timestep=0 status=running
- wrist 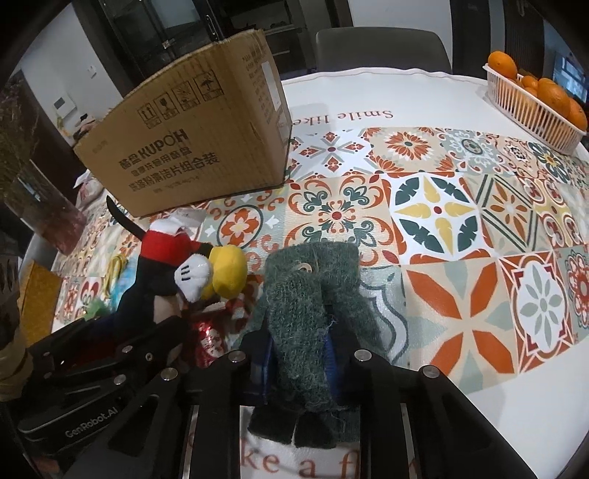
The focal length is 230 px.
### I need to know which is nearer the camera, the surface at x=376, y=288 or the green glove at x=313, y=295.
the green glove at x=313, y=295

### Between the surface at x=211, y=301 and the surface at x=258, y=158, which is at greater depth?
the surface at x=258, y=158

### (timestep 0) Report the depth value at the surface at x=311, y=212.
0.198m

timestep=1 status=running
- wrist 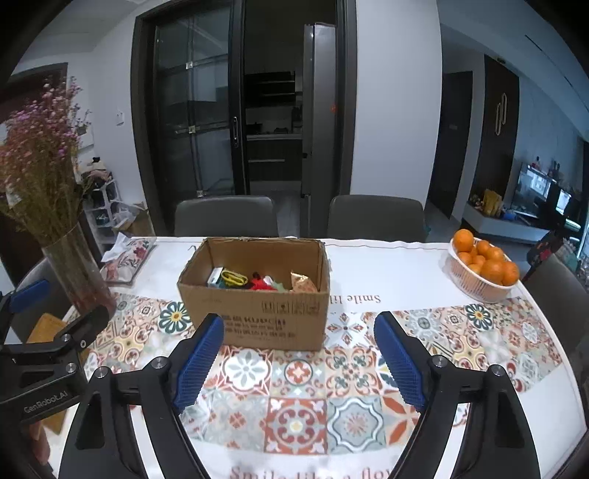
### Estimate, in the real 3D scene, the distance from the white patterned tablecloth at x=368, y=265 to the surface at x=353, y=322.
0.208m

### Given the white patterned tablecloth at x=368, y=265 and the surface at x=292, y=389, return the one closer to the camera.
the surface at x=292, y=389

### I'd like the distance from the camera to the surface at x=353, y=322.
0.442m

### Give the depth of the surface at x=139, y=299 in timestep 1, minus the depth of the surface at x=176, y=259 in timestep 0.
0.339m

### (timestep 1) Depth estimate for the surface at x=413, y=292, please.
0.508m

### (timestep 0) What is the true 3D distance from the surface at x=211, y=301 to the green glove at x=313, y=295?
0.087m

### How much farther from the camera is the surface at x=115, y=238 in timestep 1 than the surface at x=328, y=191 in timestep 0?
1.249m

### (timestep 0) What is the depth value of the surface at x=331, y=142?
0.243m

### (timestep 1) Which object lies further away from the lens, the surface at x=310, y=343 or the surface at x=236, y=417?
the surface at x=310, y=343

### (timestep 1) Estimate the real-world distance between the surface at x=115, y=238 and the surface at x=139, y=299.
1.519m

